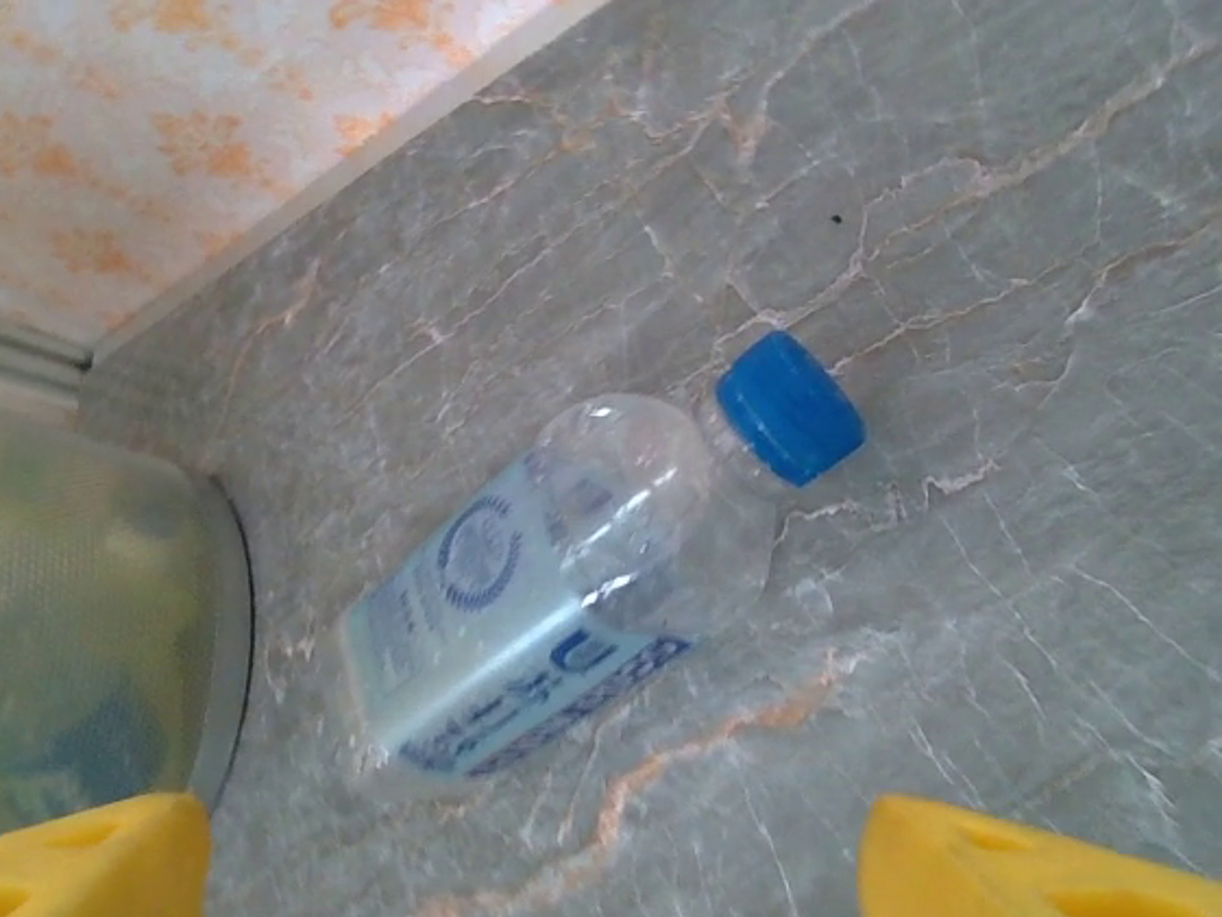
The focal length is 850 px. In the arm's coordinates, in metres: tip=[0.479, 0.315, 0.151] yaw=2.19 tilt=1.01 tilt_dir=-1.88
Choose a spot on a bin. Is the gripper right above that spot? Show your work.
Bin: at (27, 632)
Going straight down, the gripper lands at: (947, 802)
Error right in the picture ≈ -0.281 m
Error up in the picture ≈ 0.054 m
Picture right, in the arm's axes = (cos(yaw), sin(yaw)) = (cos(2.19), sin(2.19)) = (-0.580, 0.814)
Picture up, in the arm's axes = (-sin(yaw), cos(yaw)) = (-0.814, -0.580)
Move = error right × picture right + error up × picture up = -0.281 × (-0.580, 0.814) + 0.054 × (-0.814, -0.580) = (0.119, -0.260) m
Goal = tip + move = (0.479, 0.315) + (0.119, -0.260) = (0.598, 0.055) m
Distance to move = √(0.119² + (-0.260)²) = 0.286 m
Lined up (within 0.02 m)? 0.286 ≥ 0.02, so no
